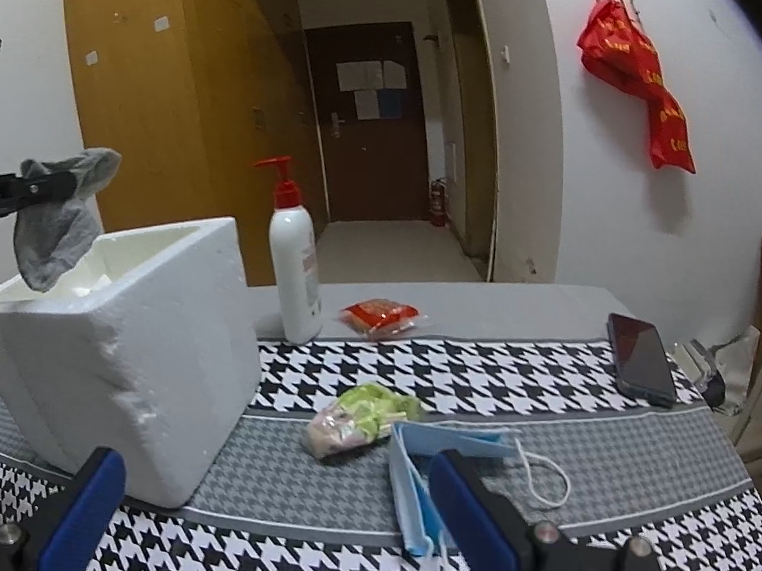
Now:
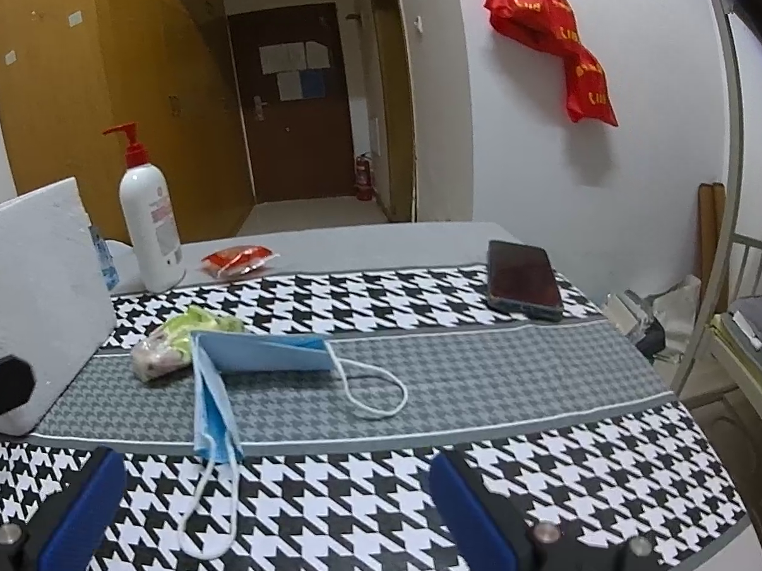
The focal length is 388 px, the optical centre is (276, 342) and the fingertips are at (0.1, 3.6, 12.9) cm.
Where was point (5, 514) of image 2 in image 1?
out of view
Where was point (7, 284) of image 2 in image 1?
[173, 347]
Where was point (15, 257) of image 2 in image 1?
[181, 315]
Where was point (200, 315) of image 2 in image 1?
[377, 390]
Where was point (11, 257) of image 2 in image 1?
[177, 315]
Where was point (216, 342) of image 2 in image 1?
[413, 432]
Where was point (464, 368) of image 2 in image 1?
[607, 457]
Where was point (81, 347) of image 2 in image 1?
[232, 408]
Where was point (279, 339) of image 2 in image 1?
[470, 432]
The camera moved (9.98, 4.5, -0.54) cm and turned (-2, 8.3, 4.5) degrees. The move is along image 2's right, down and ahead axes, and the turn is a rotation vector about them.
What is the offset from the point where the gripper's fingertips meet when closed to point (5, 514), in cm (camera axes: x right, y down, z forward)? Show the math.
Match in image 1: out of view, so can't triangulate
Depth by eye: about 19.1 cm
Right of the camera: about -17.9 cm
Down from the camera: about 11.4 cm
Offset = (right, down, depth) - fingertips = (-17.9, 11.4, 19.1) - (0.1, 3.6, 12.9) = (-18.0, 7.8, 6.2) cm
Between the fingers? no
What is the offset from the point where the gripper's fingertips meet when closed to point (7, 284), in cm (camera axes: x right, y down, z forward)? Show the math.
Match in image 1: (173, 347)
Lens distortion: too large to triangulate
Depth by eye: about 23.2 cm
Right of the camera: about -19.7 cm
Down from the camera: about -4.3 cm
Offset = (right, down, depth) - fingertips = (-19.7, -4.3, 23.2) - (0.1, 3.6, 12.9) = (-19.8, -7.9, 10.3) cm
Between the fingers? no
